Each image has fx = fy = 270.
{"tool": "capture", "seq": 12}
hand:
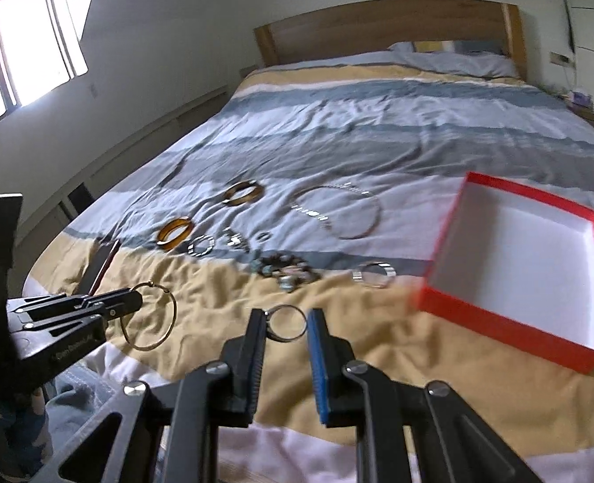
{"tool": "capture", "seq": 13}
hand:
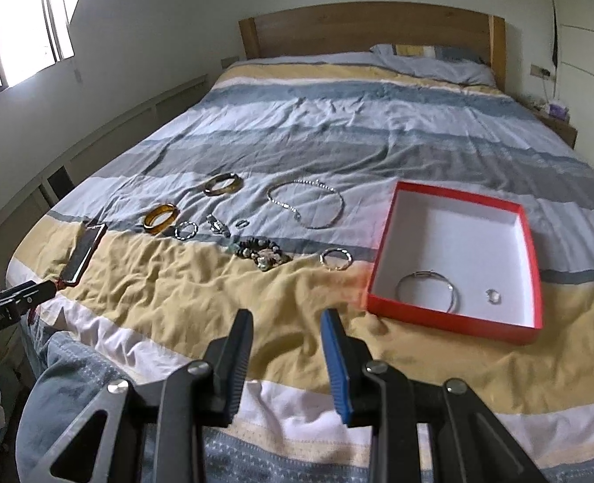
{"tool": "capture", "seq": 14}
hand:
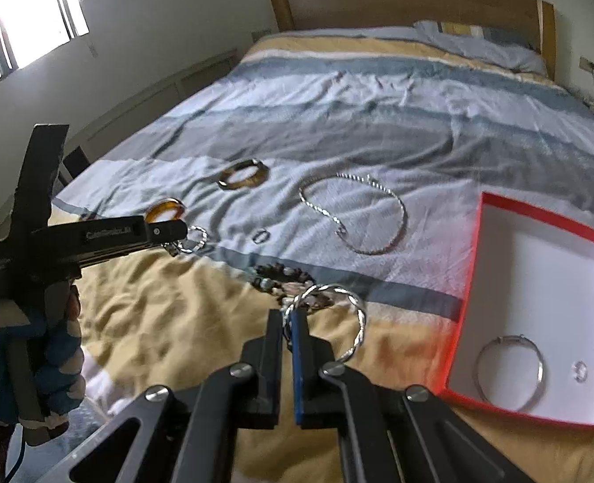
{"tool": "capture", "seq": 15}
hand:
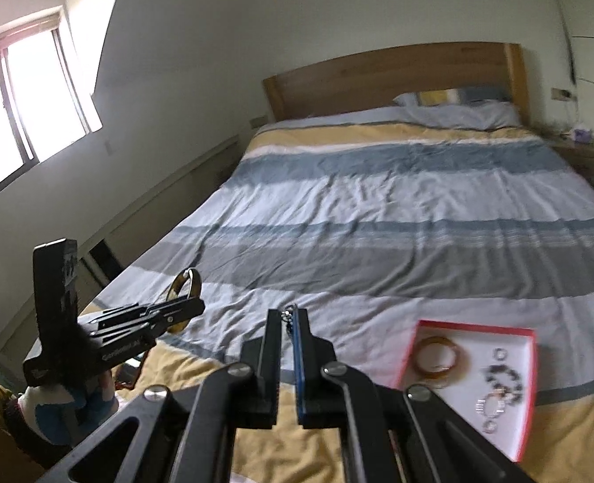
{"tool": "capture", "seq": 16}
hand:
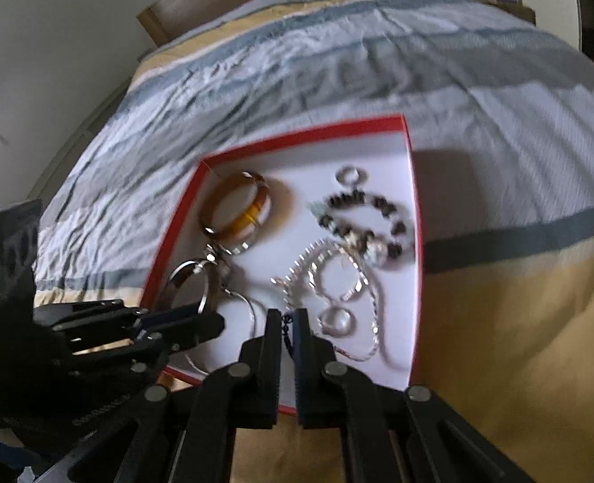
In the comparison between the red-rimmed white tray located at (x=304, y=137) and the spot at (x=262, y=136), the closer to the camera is the red-rimmed white tray located at (x=304, y=137).
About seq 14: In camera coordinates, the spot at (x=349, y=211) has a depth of 30 centimeters.
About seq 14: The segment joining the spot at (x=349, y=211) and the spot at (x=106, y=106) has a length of 147 centimeters.
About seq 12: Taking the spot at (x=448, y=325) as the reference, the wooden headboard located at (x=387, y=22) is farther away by 99 centimeters.
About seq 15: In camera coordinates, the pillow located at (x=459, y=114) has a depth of 116 centimeters.
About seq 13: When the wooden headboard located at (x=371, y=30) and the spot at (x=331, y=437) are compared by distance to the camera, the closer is the spot at (x=331, y=437).
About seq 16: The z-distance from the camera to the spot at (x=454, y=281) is 14 centimeters.
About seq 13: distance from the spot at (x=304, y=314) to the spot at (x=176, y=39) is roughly 217 centimeters
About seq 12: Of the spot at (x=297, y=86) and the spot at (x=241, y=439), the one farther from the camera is the spot at (x=297, y=86).
